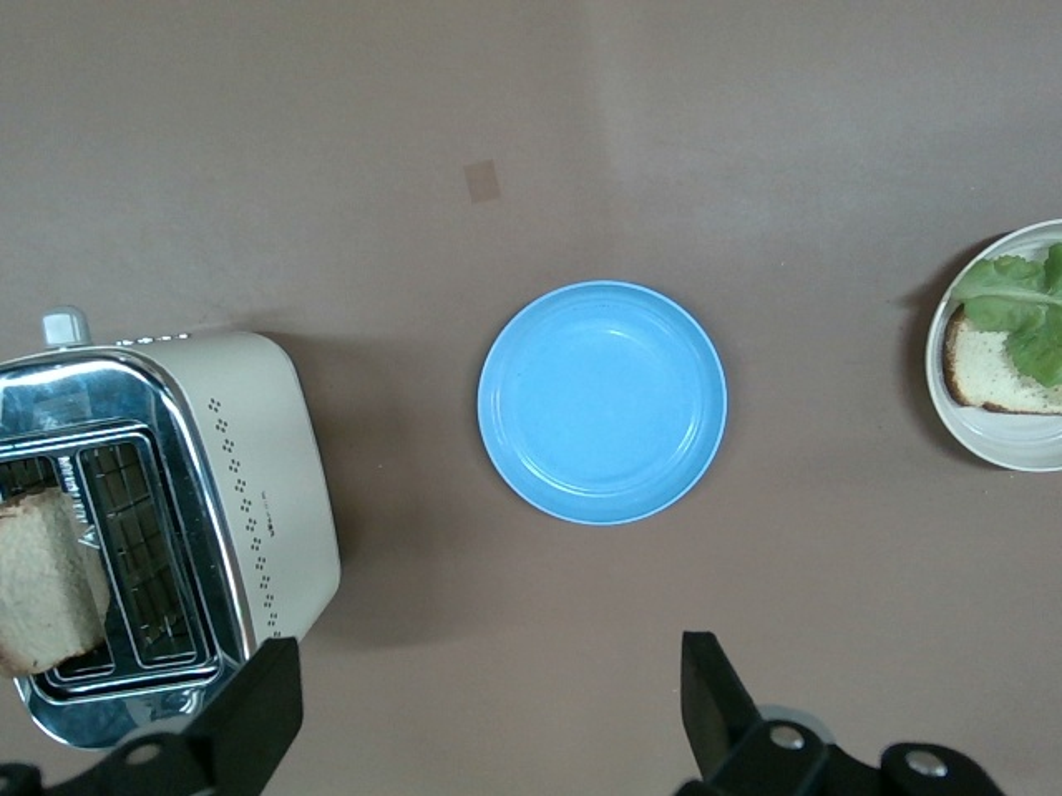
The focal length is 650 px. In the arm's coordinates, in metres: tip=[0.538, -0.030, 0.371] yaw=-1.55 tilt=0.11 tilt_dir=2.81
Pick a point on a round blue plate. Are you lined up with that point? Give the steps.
Round blue plate: at (603, 385)
Where the gripper would land: (540, 396)
Error right in the image ≈ 0.051 m
Error up in the image ≈ 0.008 m
Image right, in the arm's axes = (cos(yaw), sin(yaw)) = (cos(-1.55), sin(-1.55)) = (0.021, -1.000)
Image up, in the arm's axes = (-sin(yaw), cos(yaw)) = (1.000, 0.021)
Move = error right · image right + error up · image up = 0.051 · (0.021, -1.000) + 0.008 · (1.000, 0.021) = (0.009, -0.051) m
Target = tip + move = (0.538, -0.030) + (0.009, -0.051) = (0.547, -0.081) m
Distance to move = √(0.009² + (-0.051)²) = 0.052 m
Lined up (within 0.02 m)? 0.052 ≥ 0.02, so no
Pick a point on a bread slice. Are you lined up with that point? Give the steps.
Bread slice: at (53, 581)
Where the gripper would land: (540, 396)
Error right in the image ≈ -0.283 m
Error up in the image ≈ -0.075 m
Image right, in the arm's axes = (cos(yaw), sin(yaw)) = (cos(-1.55), sin(-1.55)) = (0.021, -1.000)
Image up, in the arm's axes = (-sin(yaw), cos(yaw)) = (1.000, 0.021)
Move = error right · image right + error up · image up = -0.283 · (0.021, -1.000) + (-0.075) · (1.000, 0.021) = (-0.081, 0.281) m
Target = tip + move = (0.538, -0.030) + (-0.081, 0.281) = (0.457, 0.251) m
Distance to move = √((-0.081)² + 0.281²) = 0.292 m
Lined up (within 0.02 m)? 0.292 ≥ 0.02, so no
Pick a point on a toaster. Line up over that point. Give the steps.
Toaster: at (178, 443)
Where the gripper would land: (540, 396)
Error right in the image ≈ -0.201 m
Error up in the image ≈ 0.006 m, after correcting for the viewing angle (in raw pixels, the point is below the landing spot)
Image right, in the arm's axes = (cos(yaw), sin(yaw)) = (cos(-1.55), sin(-1.55)) = (0.021, -1.000)
Image up, in the arm's axes = (-sin(yaw), cos(yaw)) = (1.000, 0.021)
Move = error right · image right + error up · image up = -0.201 · (0.021, -1.000) + 0.006 · (1.000, 0.021) = (0.002, 0.201) m
Target = tip + move = (0.538, -0.030) + (0.002, 0.201) = (0.540, 0.171) m
Distance to move = √(0.002² + 0.201²) = 0.201 m
Lined up already (within 0.02 m)? 0.201 ≥ 0.02, so no
